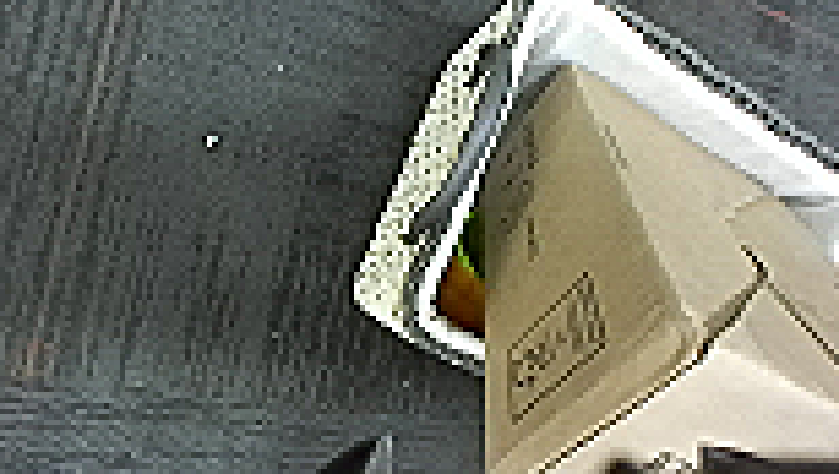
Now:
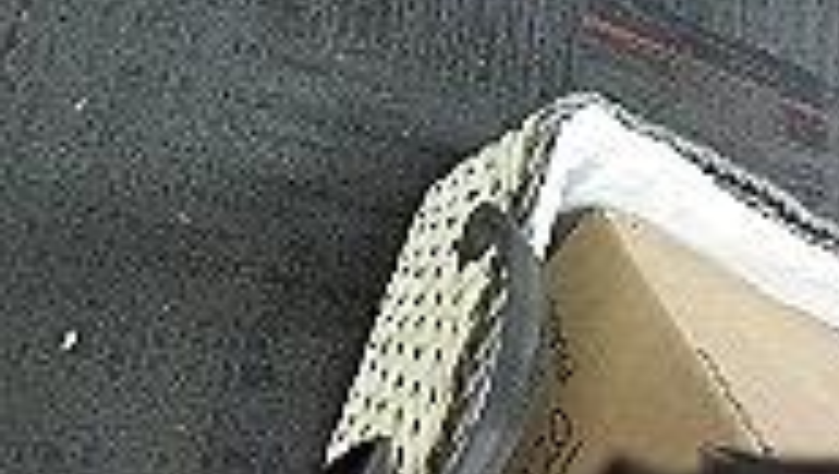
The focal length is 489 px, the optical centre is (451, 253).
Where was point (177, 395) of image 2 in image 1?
[278, 185]
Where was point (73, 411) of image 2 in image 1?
[214, 186]
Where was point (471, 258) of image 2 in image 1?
[476, 83]
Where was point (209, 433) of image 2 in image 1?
[299, 213]
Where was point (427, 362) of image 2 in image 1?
[446, 149]
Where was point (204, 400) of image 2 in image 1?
[295, 191]
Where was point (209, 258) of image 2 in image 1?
[297, 96]
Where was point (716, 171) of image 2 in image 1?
[642, 30]
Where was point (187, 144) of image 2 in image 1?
[281, 13]
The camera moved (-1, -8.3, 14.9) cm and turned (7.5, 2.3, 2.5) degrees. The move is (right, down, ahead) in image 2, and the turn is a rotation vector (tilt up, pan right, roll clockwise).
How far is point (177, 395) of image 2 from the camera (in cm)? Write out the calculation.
Match in image 1: (278, 185)
Lens distortion: small
With the camera's turn undone = (278, 185) rotated by (-7.5, -2.3, -2.5) degrees = (256, 257)
Parallax in y = 257 − 395 = -138 px
Pixels from centre = 257 − 253 = 4 px
Depth = (focal length × move down − pixels from centre × move ahead) / parallax = (489 × (-8.3) − 4 × 14.9) / (-138) = (-4058.7 − 59.6) / (-138) = -4118.3 / (-138) = 29.8 cm
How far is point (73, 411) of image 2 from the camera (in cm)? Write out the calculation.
Match in image 1: (214, 186)
Lens distortion: small
With the camera's turn undone = (214, 186) rotated by (-7.5, -2.3, -2.5) degrees = (190, 261)
Parallax in y = 261 − 411 = -150 px
Pixels from centre = 261 − 253 = 8 px
Depth = (focal length × move down − pixels from centre × move ahead) / parallax = (489 × (-8.3) − 8 × 14.9) / (-150) = (-4058.7 − 119.2) / (-150) = -4177.9 / (-150) = 27.9 cm
